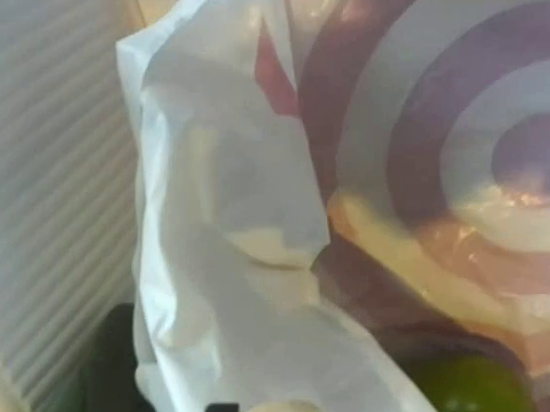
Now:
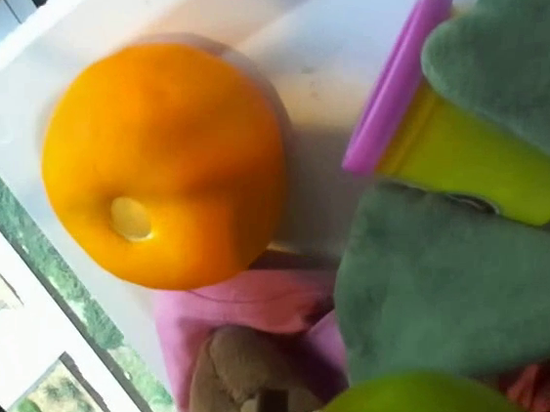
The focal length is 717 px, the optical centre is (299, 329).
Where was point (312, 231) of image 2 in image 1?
out of view
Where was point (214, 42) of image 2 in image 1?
out of view
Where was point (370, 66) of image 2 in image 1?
out of view
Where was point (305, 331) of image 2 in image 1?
out of view
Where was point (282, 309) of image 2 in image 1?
out of view
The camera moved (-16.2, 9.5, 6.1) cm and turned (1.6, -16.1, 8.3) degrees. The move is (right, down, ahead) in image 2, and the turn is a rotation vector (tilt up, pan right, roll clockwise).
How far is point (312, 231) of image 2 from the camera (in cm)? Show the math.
Match in image 1: out of view, so can't triangulate
Estimated depth ~ 25.5 cm
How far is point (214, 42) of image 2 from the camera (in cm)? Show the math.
Match in image 1: out of view, so can't triangulate
Estimated depth ~ 22.6 cm
